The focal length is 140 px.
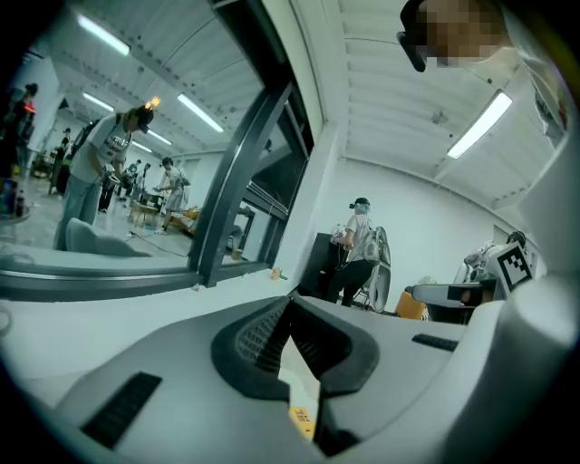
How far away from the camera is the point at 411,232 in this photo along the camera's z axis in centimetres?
208.8

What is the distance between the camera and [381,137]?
1845 millimetres

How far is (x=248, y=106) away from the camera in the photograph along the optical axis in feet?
6.807

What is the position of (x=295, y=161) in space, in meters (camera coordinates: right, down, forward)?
(0.087, -0.775, 1.482)

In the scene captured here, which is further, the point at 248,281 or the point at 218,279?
the point at 248,281

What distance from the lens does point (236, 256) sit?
1.559m

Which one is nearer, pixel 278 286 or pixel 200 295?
pixel 200 295

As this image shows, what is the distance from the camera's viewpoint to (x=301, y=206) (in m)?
1.653

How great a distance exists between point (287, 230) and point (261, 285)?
746 mm

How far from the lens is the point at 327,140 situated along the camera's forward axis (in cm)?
166.1

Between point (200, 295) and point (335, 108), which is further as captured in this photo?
point (335, 108)

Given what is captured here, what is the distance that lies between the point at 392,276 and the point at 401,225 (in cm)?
98.4

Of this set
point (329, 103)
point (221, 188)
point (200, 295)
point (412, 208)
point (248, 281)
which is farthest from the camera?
point (412, 208)

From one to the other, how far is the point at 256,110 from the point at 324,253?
76.06 inches

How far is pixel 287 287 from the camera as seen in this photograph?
5.207ft

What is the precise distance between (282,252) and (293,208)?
55.4 cm

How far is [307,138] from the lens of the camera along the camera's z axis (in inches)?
61.35

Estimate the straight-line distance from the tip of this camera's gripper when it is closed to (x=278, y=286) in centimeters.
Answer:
125.8

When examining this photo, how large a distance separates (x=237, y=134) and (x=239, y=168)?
31.0 cm

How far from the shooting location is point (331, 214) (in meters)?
2.564

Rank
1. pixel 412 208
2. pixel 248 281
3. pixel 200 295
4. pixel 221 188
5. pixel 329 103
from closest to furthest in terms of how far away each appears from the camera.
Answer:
pixel 200 295
pixel 221 188
pixel 248 281
pixel 329 103
pixel 412 208

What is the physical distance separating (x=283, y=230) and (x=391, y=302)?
2.471m

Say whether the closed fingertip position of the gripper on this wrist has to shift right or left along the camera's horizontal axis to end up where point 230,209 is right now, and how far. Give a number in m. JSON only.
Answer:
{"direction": "left", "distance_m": 0.354}

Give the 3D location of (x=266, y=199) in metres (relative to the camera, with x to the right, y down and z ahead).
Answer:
(-0.187, -0.255, 1.173)

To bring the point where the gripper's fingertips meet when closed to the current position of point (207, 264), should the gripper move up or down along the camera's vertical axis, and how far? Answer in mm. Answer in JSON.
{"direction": "down", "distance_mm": 169}

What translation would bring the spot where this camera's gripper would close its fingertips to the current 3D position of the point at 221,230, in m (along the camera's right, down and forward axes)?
(-0.407, -0.043, 0.663)

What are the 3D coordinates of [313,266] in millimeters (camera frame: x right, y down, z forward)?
(397, 608, 2127)
